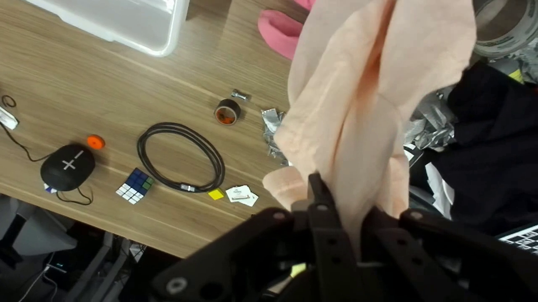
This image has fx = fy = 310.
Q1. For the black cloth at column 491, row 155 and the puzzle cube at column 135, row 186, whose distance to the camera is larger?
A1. The puzzle cube is more distant.

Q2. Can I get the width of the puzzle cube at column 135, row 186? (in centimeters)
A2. 6.6 centimeters

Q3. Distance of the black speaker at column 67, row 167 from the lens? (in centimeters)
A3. I'd say 76.3 centimeters.

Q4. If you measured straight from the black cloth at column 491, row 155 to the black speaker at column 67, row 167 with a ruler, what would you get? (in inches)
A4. Straight line: 35.0 inches.

